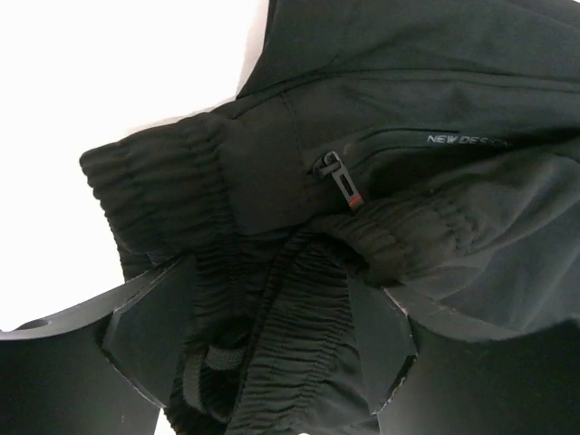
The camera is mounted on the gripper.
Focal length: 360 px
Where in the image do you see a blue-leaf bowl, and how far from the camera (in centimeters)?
blue-leaf bowl not visible
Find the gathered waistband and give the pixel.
column 275, row 272
